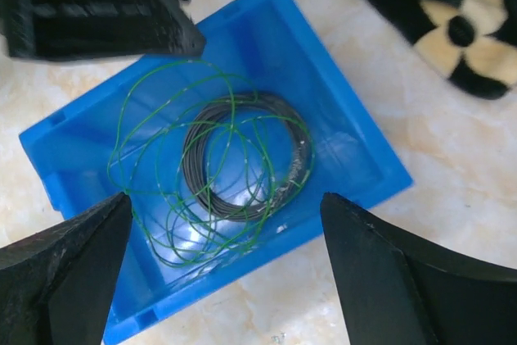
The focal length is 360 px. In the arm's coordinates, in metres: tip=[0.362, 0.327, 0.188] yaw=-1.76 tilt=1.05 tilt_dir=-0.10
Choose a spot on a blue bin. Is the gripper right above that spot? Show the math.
Blue bin: pixel (264, 46)
Where the gripper would land: (259, 207)
Error right in the picture: about 0.010 m
Error up in the picture: about 0.120 m
Picture right, in the arm's axes = (cos(yaw), sin(yaw)) = (cos(-1.76), sin(-1.76)) = (-0.188, -0.982)
Picture up, in the arm's axes = (-sin(yaw), cos(yaw)) = (0.982, -0.188)
Move = error right * picture right + error up * picture up = 0.010 * (-0.188, -0.982) + 0.120 * (0.982, -0.188) = (0.116, -0.032) m
New position = tip + move = (0.362, 0.327) + (0.116, -0.032) = (0.478, 0.295) m
Length of the move = sqrt(0.116^2 + (-0.032)^2) = 0.120 m
Lined up (within 0.02 m)? 0.120 >= 0.02, so no
